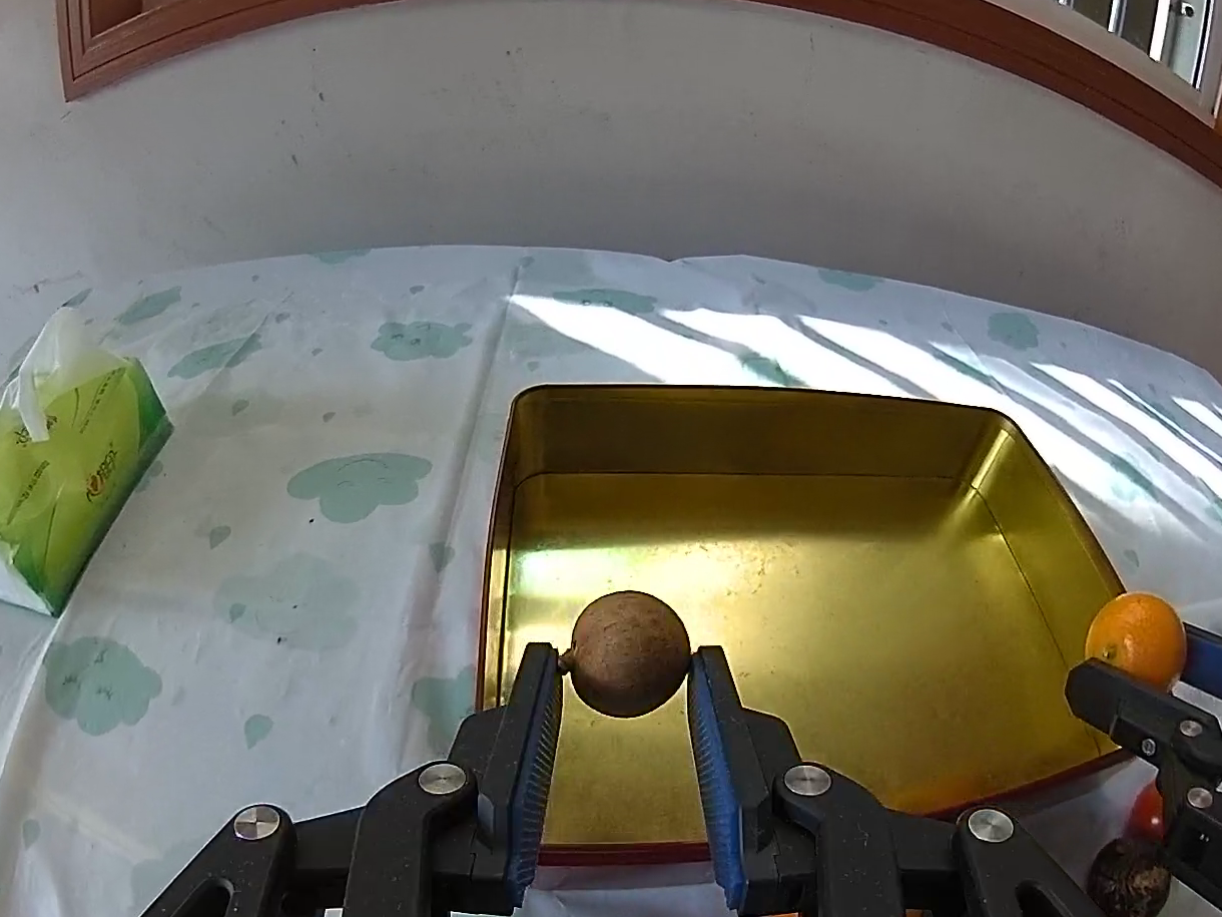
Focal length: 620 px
To fit around the small round brown fruit at (629, 652), the fingers should spread 23 mm.
From where the picture was taken, the gold tin at (1000, 485) is about 267 mm away.
